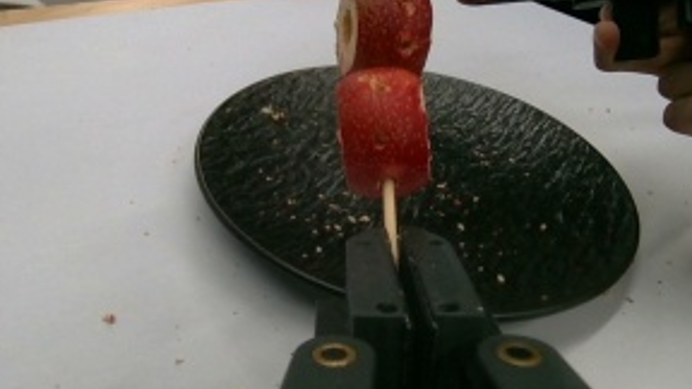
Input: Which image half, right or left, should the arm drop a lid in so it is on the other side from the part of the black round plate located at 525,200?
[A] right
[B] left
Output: B
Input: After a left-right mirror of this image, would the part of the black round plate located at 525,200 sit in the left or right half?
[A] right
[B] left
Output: B
